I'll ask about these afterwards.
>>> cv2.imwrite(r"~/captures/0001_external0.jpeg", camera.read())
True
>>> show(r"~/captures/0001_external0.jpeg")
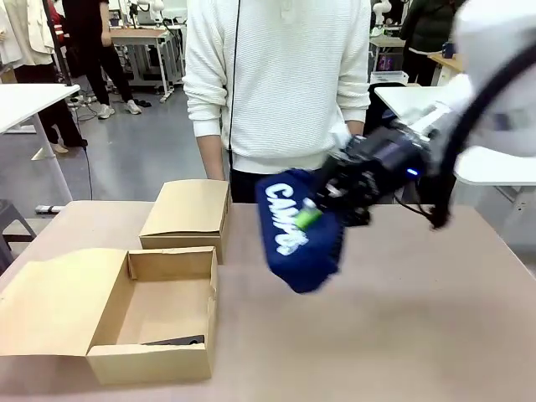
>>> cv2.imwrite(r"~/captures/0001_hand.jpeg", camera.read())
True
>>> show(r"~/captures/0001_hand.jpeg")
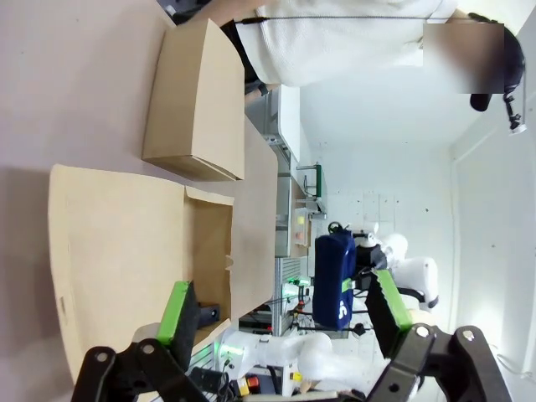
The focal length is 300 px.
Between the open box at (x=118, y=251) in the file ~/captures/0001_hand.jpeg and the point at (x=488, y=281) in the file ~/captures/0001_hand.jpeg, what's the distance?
3.22 metres

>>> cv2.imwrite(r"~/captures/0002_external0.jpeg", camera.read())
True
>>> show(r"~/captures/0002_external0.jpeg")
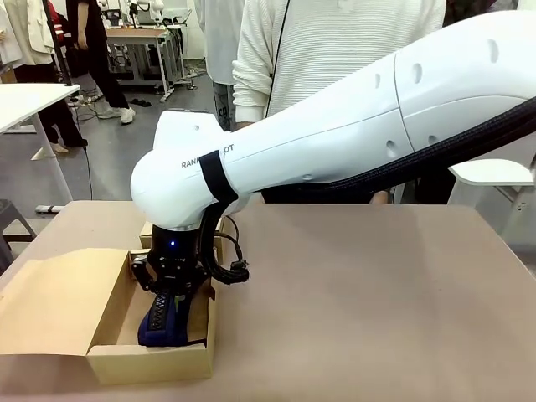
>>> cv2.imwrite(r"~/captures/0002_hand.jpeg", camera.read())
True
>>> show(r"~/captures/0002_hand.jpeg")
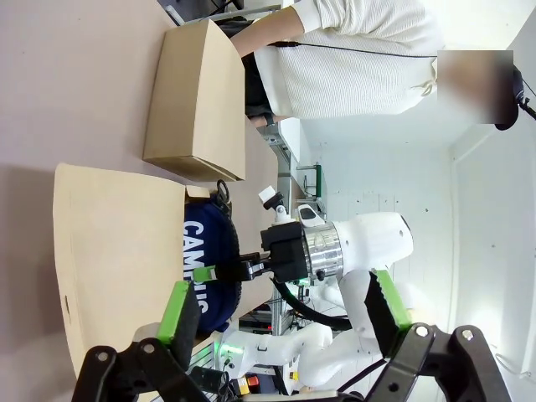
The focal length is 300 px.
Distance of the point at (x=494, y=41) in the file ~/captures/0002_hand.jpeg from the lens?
1.68 metres

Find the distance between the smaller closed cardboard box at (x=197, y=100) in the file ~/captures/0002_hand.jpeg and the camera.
0.40 metres

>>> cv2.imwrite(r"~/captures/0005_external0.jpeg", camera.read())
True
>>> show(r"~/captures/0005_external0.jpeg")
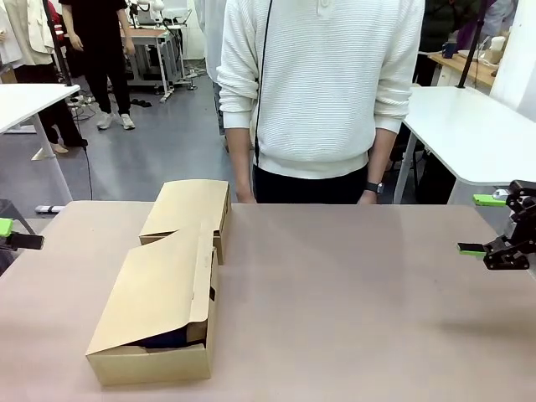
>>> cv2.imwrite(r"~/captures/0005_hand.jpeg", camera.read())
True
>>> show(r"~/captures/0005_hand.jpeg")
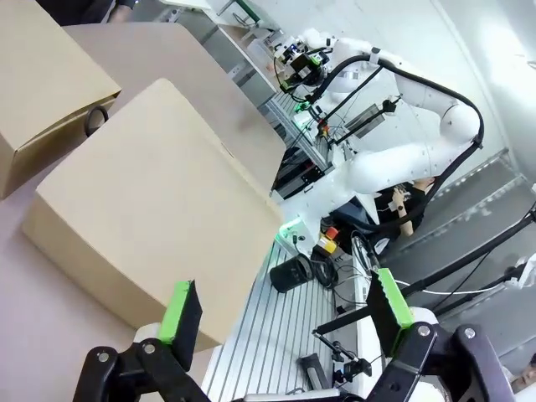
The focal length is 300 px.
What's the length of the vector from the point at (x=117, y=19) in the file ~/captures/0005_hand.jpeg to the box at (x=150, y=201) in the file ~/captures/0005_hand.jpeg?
0.65 metres

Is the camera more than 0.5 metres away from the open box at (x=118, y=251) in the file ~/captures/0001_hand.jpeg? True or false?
False

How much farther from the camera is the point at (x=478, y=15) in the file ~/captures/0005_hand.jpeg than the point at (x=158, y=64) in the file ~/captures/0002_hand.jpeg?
1.40 metres

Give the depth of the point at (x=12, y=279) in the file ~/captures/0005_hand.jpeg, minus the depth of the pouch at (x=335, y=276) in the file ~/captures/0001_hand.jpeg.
-0.38 metres

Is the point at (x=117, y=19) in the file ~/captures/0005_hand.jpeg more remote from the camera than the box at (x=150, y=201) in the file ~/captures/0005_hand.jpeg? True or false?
True

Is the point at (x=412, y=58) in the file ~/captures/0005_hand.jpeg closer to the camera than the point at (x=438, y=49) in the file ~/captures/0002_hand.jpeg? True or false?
False

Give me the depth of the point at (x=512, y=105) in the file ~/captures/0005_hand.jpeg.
2.17 metres

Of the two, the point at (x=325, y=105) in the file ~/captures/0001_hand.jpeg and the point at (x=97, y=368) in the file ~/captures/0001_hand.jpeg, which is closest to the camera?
The point at (x=97, y=368) in the file ~/captures/0001_hand.jpeg

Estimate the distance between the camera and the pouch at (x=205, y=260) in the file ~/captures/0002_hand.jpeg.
0.48 metres

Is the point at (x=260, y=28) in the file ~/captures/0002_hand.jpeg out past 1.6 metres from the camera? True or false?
False

